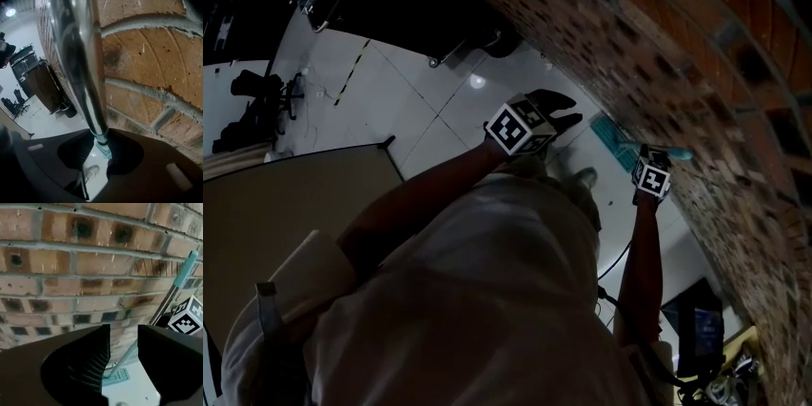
What's the z-distance of the spot at x=177, y=226 from the camera? Answer in cm. No need to be exact. Number only. 17
How far away does the spot at x=200, y=323 sit from the point where this was shot? Answer in cm. No need to be exact. Number only. 23
what depth is the spot at x=144, y=261 at
Answer in cm. No need to be exact. Number only. 23
the spot at x=33, y=207 vs the spot at x=24, y=239, which is further away spot at x=24, y=239
depth from camera for the spot at x=88, y=322
Answer in cm. No need to be exact. Number only. 37
what is distance between the spot at x=200, y=323 and the spot at x=88, y=322
Answer in cm. No need to be exact. Number only. 30
So how far away from us is the spot at x=22, y=253 in this picture? Answer in cm. No need to be exact. Number only. 17
